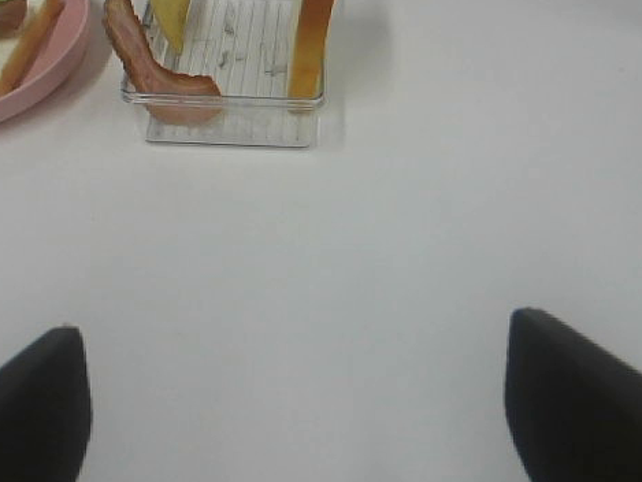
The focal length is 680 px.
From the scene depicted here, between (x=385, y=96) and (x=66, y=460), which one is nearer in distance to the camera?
(x=66, y=460)

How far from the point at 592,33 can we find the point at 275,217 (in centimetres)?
31.2

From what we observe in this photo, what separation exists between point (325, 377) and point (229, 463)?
0.217ft

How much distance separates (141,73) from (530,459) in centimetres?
38.2

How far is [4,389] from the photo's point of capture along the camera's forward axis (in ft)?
0.300

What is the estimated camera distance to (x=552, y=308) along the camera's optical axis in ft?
1.331

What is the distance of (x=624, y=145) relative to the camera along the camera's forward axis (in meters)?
0.483

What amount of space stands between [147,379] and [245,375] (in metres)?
0.053

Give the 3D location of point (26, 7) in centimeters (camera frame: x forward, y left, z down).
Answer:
(49.7, 22.2, -17.6)

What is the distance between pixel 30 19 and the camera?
504mm

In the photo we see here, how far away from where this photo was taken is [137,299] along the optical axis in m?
0.398

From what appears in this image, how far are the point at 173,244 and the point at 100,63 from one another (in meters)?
0.185

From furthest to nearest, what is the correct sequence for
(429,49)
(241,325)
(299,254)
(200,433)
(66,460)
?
(429,49) > (299,254) > (241,325) > (200,433) > (66,460)

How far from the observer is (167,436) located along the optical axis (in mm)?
354

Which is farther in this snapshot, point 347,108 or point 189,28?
point 189,28

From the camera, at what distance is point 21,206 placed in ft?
1.422

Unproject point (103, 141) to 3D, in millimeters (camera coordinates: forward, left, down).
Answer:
(468, 152, -69)

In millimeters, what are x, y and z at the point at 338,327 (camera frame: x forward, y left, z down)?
(392, -10, 49)

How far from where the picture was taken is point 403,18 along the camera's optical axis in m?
0.558

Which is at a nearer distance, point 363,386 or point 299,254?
point 363,386

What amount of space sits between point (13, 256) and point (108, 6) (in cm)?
16.5

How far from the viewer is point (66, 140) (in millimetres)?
467

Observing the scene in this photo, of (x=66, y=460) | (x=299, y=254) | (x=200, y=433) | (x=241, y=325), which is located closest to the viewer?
(x=66, y=460)
